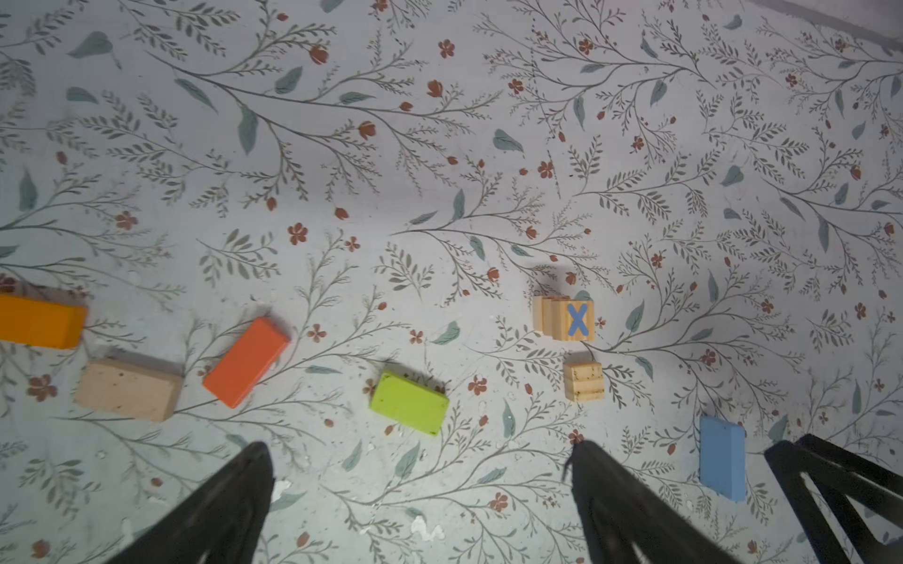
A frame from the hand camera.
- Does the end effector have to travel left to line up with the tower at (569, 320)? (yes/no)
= no
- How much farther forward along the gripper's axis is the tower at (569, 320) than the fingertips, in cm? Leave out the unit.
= 15.0
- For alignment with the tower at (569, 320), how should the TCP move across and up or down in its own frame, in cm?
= right: 11.6 and down: 5.4
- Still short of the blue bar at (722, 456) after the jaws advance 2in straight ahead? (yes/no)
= yes
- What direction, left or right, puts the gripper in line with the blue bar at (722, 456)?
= right
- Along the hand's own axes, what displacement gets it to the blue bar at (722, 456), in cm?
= right: 27.5, down: 18.0 and forward: 12.8
